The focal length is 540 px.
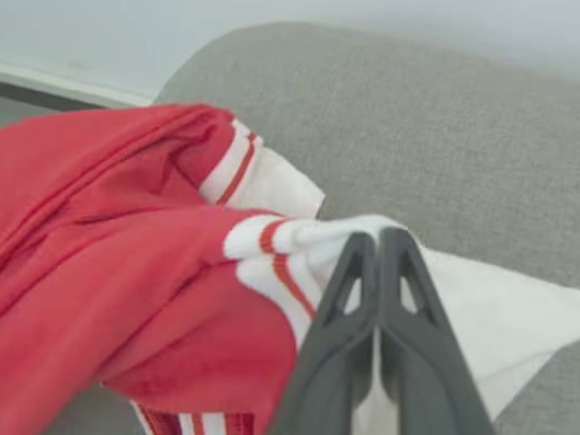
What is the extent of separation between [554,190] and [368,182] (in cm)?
9.8

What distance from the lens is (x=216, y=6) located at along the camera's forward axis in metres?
0.46

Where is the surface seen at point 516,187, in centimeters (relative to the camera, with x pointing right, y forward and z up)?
(11.9, 26.2, 1.6)

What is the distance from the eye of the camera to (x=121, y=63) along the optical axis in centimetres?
54.9

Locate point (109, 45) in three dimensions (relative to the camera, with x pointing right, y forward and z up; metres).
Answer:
(-0.168, 0.534, 0.164)

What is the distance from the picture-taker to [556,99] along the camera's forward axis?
297 millimetres

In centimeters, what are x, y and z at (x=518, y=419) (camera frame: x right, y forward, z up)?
(9.3, 20.2, -8.2)

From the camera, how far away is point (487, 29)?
39.9 cm

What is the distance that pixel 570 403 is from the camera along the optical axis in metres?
0.20

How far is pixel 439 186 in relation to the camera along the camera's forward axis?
0.26 metres

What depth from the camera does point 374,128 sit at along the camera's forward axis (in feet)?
0.94

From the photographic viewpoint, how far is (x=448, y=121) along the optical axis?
11.36 inches

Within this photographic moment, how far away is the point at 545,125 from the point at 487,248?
95mm

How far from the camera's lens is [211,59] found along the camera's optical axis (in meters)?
0.32
